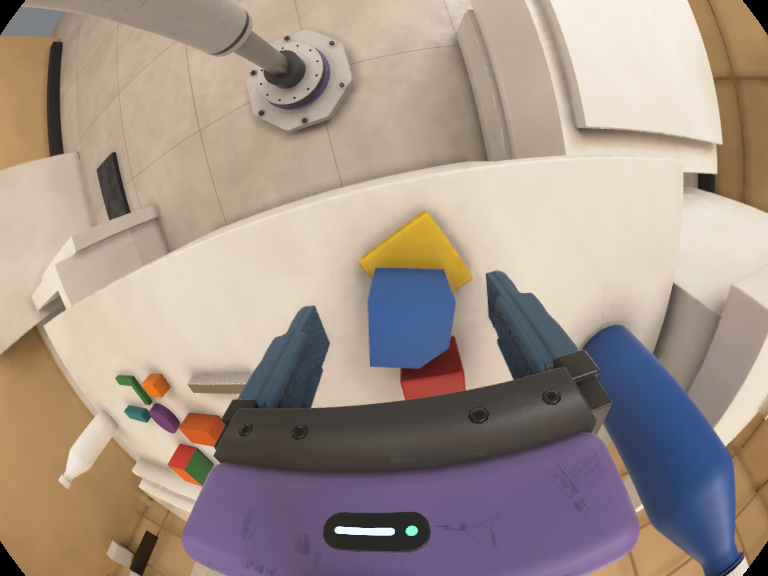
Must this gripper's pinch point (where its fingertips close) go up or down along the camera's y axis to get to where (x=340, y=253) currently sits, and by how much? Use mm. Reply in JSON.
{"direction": "up", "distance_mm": 34}

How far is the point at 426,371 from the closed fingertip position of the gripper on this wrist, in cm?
4.4

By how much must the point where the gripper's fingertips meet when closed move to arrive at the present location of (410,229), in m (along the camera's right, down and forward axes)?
(0.004, -0.045, -0.003)

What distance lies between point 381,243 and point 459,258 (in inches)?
1.81

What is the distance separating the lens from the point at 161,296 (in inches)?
7.71

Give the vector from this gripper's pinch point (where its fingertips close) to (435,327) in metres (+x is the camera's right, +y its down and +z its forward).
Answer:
(0.014, 0.006, -0.023)

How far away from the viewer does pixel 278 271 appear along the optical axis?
0.178 meters

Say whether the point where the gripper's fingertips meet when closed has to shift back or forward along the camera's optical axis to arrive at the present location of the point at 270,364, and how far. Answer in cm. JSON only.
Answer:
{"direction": "back", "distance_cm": 4.6}

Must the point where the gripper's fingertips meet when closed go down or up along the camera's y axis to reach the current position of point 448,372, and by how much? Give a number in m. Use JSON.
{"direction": "down", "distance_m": 0.038}

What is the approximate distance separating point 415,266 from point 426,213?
0.031m

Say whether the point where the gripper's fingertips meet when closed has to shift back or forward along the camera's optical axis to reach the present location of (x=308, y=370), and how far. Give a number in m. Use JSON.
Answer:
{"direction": "back", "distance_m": 0.024}

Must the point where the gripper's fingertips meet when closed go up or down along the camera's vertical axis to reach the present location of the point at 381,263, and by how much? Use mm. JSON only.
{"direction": "up", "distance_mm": 27}

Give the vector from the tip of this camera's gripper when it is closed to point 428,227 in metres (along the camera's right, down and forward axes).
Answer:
(0.014, -0.046, -0.004)

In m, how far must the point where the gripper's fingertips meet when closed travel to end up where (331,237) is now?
0.063

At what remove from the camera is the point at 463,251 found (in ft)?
0.543

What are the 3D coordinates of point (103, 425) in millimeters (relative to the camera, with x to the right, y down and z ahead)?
(-612, 300, 324)

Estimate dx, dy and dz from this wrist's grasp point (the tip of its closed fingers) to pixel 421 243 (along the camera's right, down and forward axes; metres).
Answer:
(0.011, -0.038, 0.000)

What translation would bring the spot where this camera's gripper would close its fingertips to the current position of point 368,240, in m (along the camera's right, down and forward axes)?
(-0.020, -0.042, 0.014)

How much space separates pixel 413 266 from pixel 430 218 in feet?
0.097

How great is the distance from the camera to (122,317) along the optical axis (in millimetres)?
214
